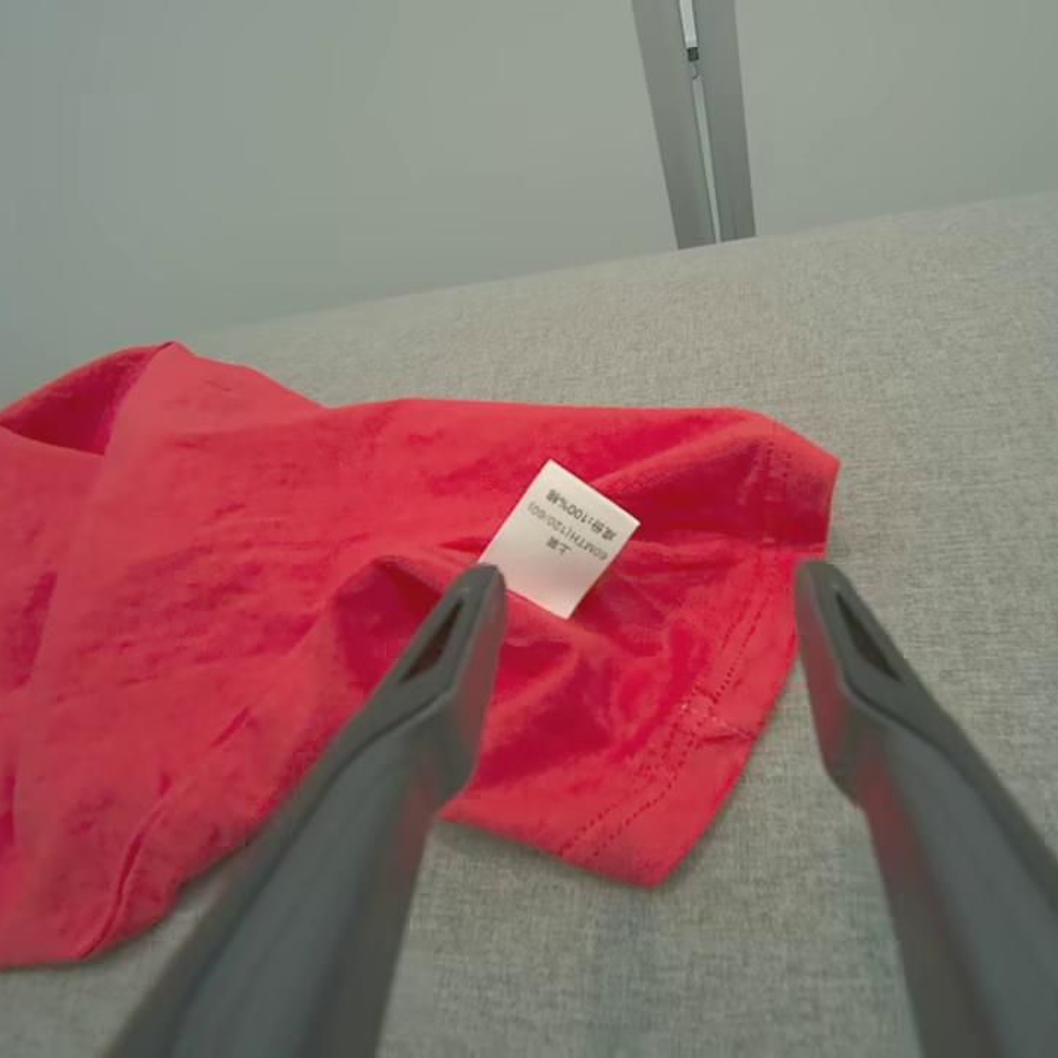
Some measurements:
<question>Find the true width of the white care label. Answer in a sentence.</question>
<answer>The real-world width of the white care label is close to 25mm.</answer>
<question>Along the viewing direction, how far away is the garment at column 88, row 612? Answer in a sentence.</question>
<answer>The camera sees the garment at column 88, row 612 at a depth of 187mm.</answer>
